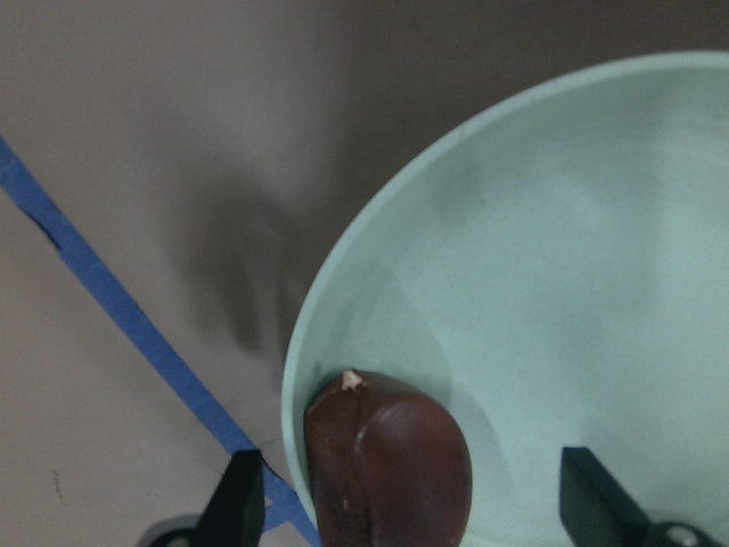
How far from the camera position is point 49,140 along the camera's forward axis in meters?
0.146

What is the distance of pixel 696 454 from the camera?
0.606ft

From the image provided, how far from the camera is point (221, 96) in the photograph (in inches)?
5.58

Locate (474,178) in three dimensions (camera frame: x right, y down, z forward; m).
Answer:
(0.028, -0.025, 0.140)

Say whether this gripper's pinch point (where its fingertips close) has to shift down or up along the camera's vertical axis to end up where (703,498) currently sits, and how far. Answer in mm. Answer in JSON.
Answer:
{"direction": "down", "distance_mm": 24}

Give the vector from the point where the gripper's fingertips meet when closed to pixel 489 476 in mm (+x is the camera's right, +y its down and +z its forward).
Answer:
(31, 15, 28)

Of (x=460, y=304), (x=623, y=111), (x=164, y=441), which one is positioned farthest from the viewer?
(x=164, y=441)

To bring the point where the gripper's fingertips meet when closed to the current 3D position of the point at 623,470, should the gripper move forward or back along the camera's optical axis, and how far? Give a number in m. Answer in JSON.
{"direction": "forward", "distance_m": 0.027}

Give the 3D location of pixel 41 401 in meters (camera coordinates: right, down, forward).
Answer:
(-0.112, 0.044, 0.179)

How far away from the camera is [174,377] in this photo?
17.6 cm

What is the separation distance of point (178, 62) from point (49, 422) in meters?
0.131

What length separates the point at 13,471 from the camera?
0.626ft

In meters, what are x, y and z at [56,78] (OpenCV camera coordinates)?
(-0.083, -0.052, 0.140)

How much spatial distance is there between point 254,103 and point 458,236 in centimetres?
6.8

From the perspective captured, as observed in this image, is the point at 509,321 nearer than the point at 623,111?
No

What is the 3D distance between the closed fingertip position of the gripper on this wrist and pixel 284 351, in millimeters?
53

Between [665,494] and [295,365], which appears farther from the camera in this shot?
[665,494]

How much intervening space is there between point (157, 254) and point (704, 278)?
165mm

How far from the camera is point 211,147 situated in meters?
0.147

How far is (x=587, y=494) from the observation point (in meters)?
0.129

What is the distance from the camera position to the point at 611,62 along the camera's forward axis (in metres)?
0.139

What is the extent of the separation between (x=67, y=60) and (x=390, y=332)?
0.116 metres

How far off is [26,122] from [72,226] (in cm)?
3.0

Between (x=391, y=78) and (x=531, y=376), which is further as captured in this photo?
(x=531, y=376)

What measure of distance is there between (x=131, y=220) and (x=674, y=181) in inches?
6.14

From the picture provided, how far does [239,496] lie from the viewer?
123 millimetres

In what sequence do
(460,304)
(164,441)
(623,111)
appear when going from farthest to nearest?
(164,441) → (460,304) → (623,111)
